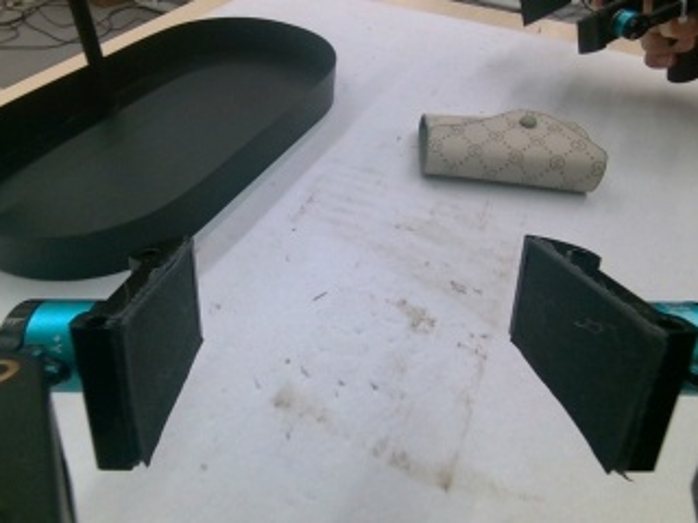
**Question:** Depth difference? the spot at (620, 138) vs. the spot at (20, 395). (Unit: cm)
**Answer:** Roughly 31.3 centimeters farther from the camera.

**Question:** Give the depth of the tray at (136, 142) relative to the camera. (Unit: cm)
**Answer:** I'd say 31.2 centimeters.

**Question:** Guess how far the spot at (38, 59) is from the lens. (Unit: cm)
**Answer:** That's 170.4 centimeters.

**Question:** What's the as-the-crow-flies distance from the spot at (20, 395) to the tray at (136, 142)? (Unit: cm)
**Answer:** ~29.2 centimeters

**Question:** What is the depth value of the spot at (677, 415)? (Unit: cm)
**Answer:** The camera is 20.9 centimeters from the spot at (677, 415).

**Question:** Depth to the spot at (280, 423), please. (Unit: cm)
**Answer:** Roughly 18.5 centimeters.

